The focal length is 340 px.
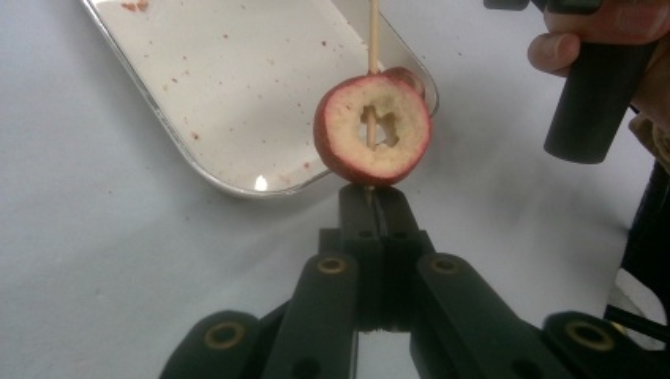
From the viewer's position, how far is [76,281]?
0.332 ft

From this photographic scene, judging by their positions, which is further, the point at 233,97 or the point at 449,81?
the point at 449,81

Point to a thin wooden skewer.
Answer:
(373,40)

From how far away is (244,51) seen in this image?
0.550 ft

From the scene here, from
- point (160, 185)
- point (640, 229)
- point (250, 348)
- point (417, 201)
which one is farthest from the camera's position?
point (640, 229)

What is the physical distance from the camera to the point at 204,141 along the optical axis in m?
0.137

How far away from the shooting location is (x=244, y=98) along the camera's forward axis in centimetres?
15.5

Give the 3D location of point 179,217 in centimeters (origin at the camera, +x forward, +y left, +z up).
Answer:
(12.3, 5.6, -1.0)

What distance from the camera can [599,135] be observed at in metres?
0.173

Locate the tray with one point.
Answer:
(199, 166)

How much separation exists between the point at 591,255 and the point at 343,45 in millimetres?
219

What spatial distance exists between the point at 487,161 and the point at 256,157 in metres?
0.156

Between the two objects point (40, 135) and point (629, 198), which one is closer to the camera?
point (40, 135)

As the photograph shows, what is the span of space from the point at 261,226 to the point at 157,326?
4.8 cm

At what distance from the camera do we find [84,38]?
5.37 inches

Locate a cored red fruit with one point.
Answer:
[372, 131]

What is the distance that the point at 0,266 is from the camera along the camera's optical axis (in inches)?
3.76

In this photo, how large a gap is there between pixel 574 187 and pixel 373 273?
260mm

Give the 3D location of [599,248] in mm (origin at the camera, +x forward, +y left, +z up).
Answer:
(243, -189, -42)

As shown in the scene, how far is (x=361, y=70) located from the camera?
0.666 ft
